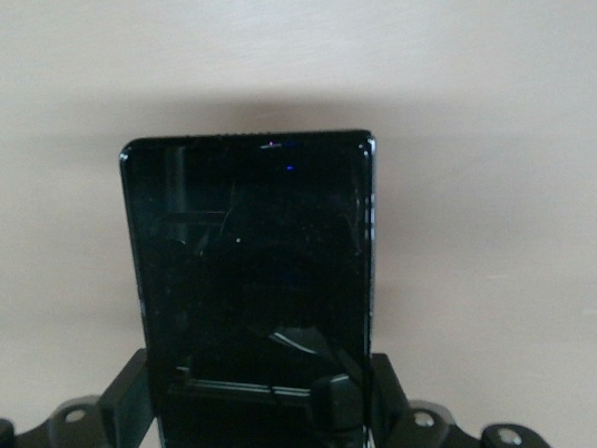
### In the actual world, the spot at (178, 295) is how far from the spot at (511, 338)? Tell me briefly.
Between the spot at (178, 295) and the spot at (511, 338), the distance is 7 inches.

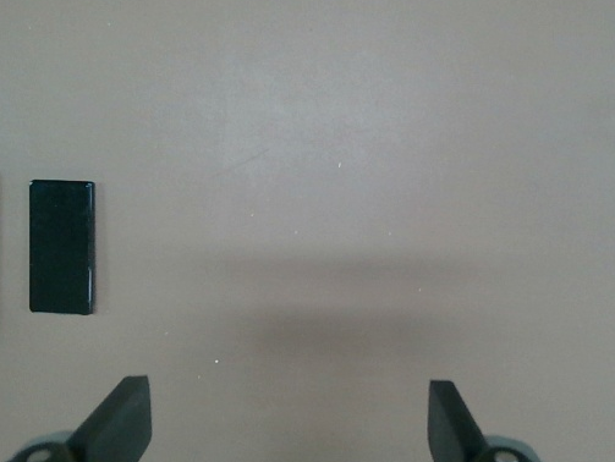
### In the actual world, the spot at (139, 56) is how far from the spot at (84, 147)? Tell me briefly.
Between the spot at (139, 56) and the spot at (84, 147), the distance is 5 inches.

